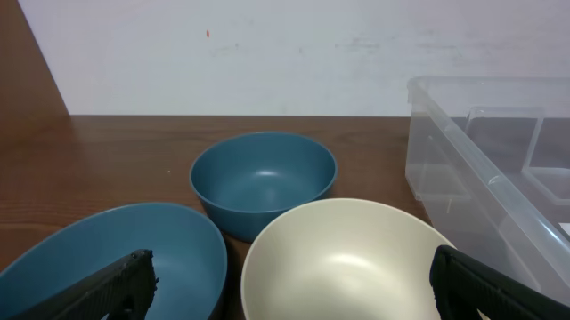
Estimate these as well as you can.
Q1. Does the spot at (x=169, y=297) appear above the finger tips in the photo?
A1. no

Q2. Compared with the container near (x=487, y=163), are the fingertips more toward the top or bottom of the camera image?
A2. bottom

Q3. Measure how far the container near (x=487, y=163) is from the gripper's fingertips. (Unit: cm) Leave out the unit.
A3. 17.6

